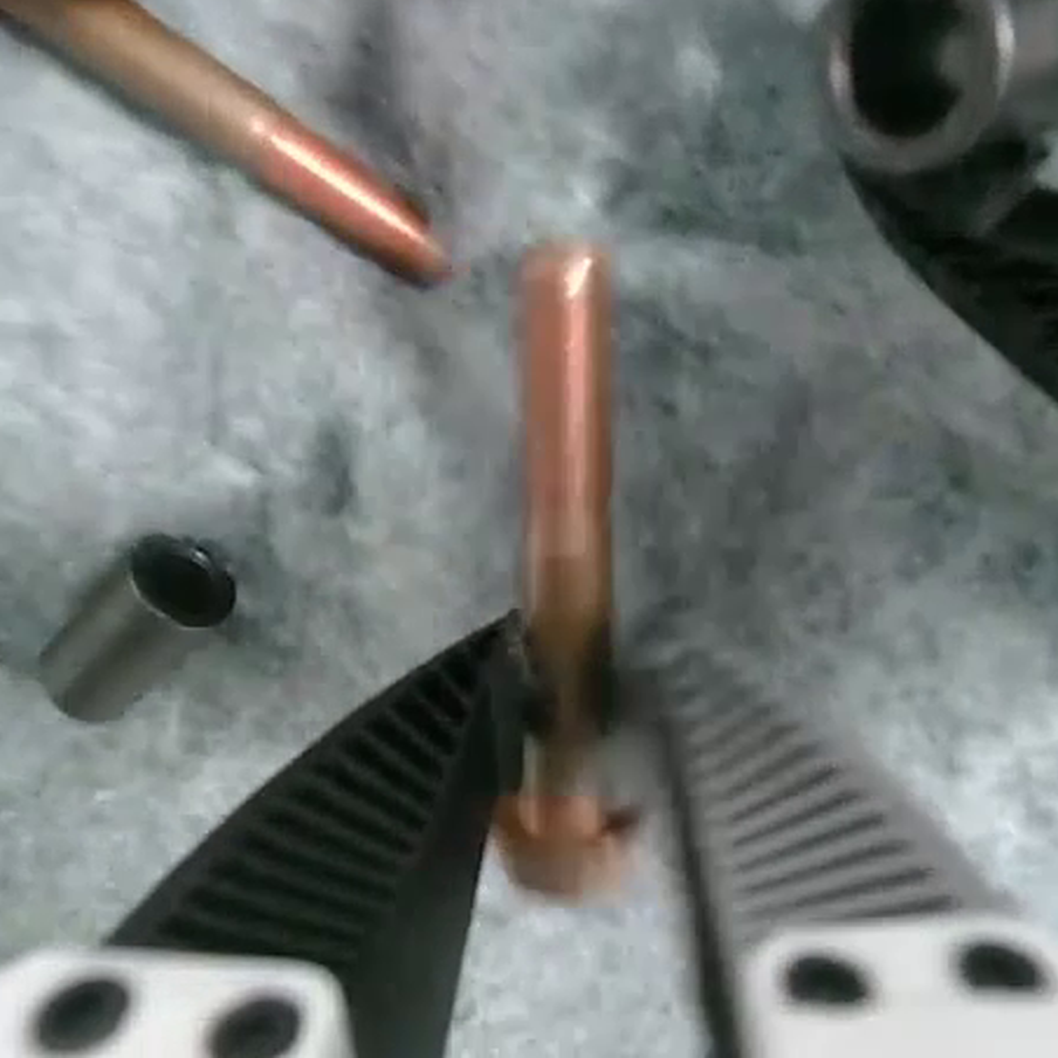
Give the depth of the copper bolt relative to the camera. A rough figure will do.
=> 5 inches
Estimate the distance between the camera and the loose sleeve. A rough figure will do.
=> 7 inches
